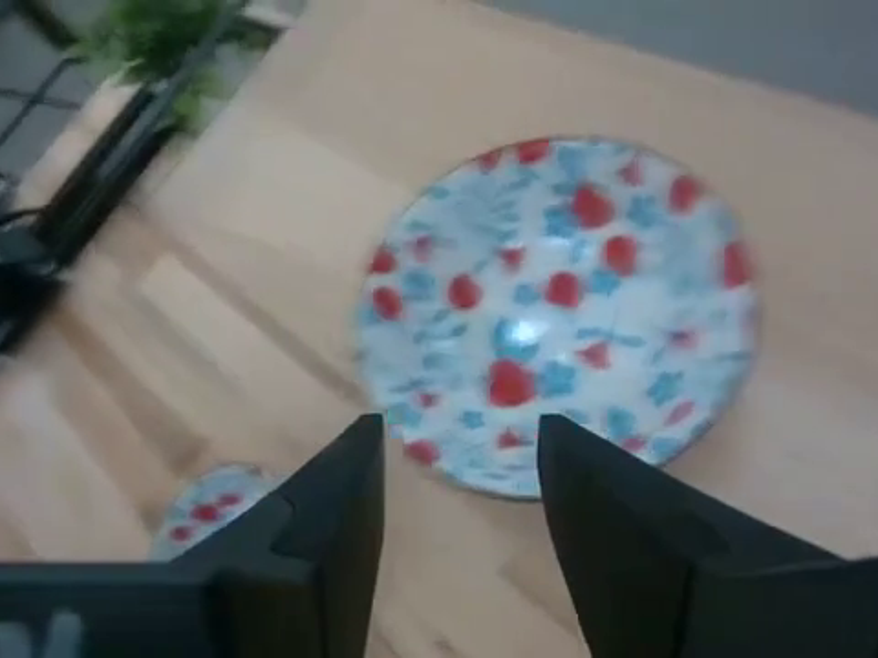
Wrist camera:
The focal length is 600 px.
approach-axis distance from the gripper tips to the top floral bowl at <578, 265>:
9.6 centimeters.
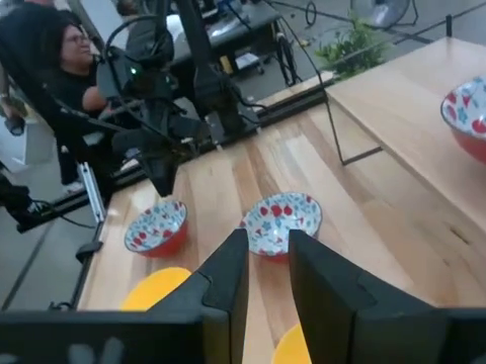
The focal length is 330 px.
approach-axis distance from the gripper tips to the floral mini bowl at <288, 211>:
35.9 centimeters.
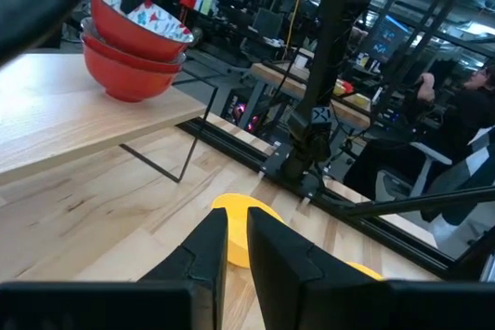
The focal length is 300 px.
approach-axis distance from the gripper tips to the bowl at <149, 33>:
23.2 centimeters.
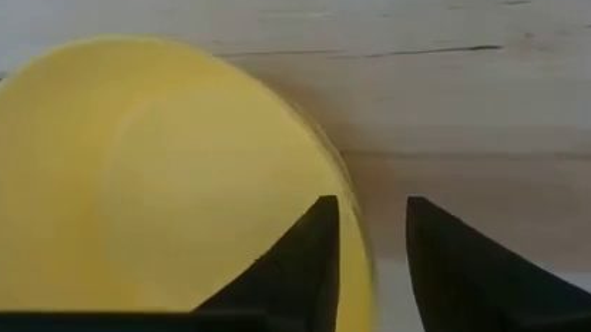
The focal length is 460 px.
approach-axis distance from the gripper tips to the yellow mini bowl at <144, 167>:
4.0 centimeters.
